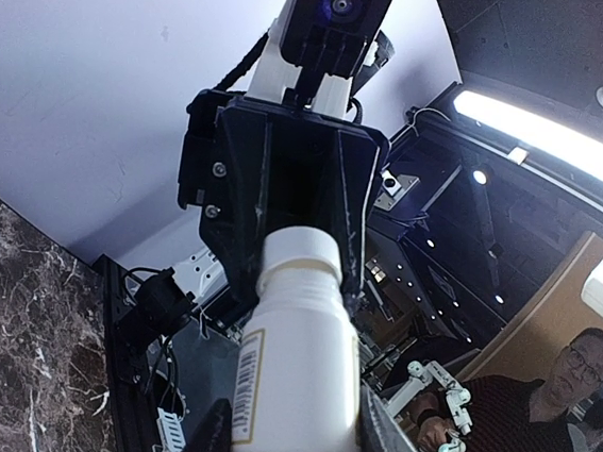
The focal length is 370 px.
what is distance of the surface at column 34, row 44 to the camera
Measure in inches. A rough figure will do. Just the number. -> 17
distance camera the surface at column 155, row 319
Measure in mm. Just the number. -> 496
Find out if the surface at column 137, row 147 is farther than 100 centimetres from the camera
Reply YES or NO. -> NO
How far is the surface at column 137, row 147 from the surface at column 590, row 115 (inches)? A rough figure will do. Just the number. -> 119
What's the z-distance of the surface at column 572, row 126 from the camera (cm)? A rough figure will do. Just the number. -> 49
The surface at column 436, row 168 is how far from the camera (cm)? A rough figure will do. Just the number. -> 79
